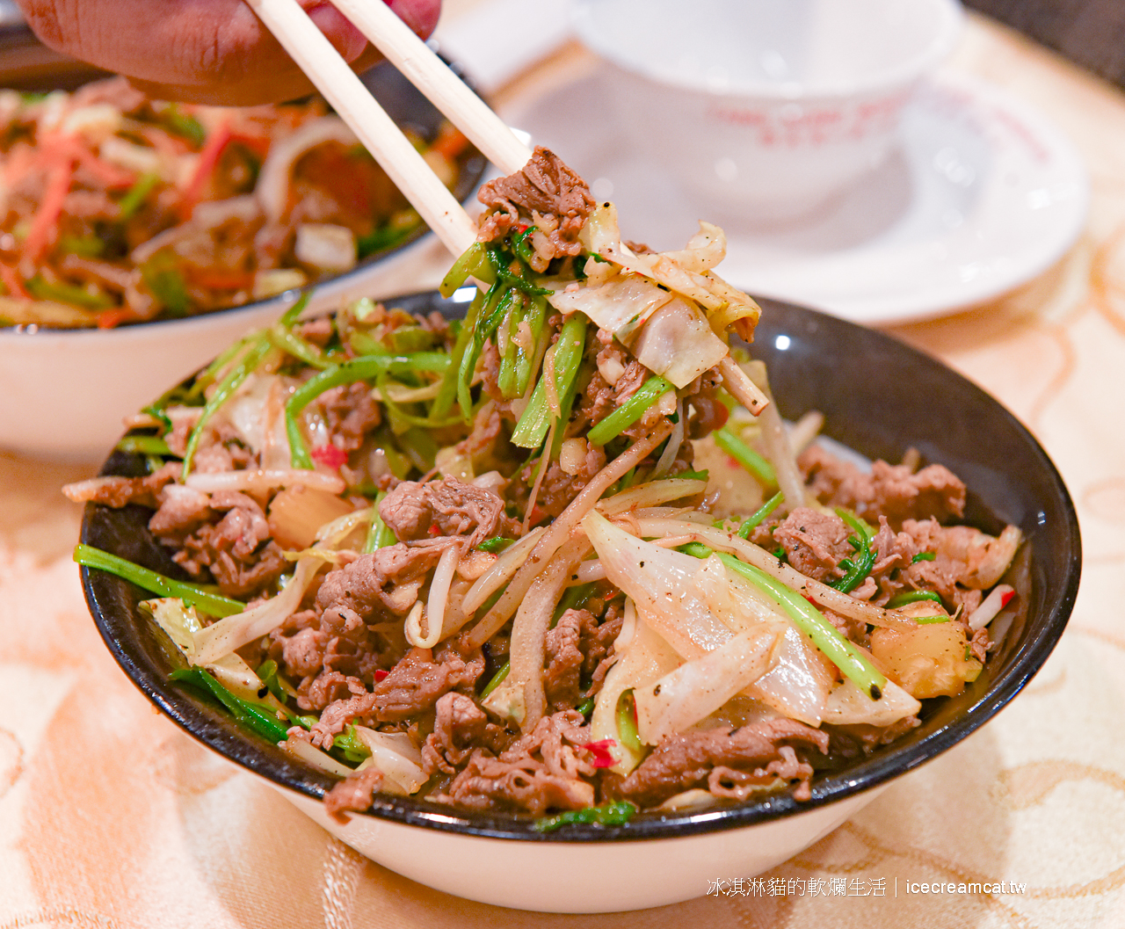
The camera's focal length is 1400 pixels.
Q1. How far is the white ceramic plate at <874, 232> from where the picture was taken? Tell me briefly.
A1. 0.440 meters from the camera.

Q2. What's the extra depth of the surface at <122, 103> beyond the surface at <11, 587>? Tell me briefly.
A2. By about 0.096 meters.

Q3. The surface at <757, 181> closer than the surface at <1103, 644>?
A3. No.

